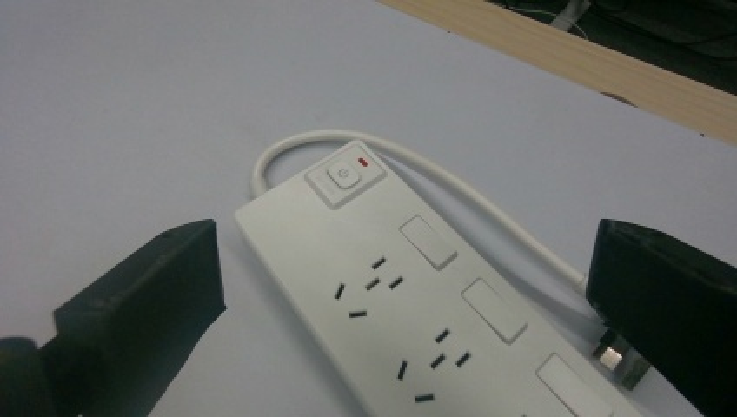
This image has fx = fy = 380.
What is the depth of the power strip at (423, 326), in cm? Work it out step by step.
Actual size ≈ 8.5 cm
Opposite edges: (356, 395), (487, 262)
Apparent size = √((487 - 356)² + (395 - 262)²) = 187 px
Depth = focal length × actual size / apparent size = 380 × 8.5 / 187 = 17.3 cm
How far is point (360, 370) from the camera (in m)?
0.158
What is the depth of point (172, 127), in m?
0.259
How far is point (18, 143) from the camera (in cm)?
25.1
